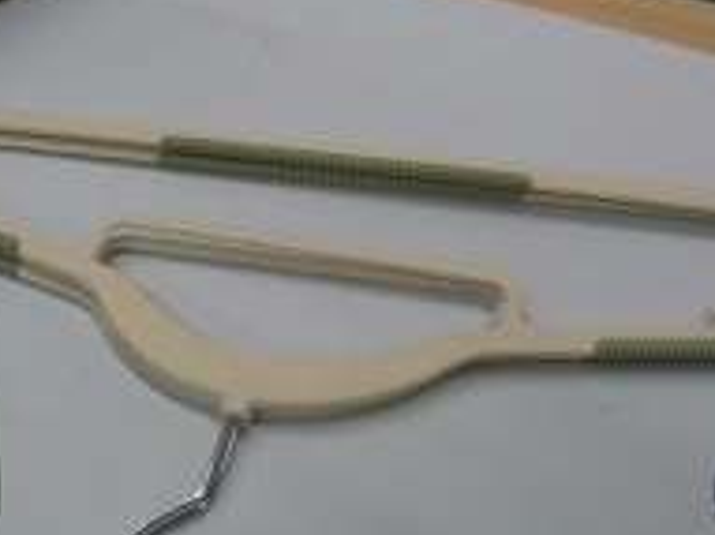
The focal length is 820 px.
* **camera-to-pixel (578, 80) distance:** 383 mm
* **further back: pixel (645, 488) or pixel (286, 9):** pixel (286, 9)
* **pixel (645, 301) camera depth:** 280 mm
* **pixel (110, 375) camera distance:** 258 mm
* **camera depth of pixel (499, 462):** 234 mm
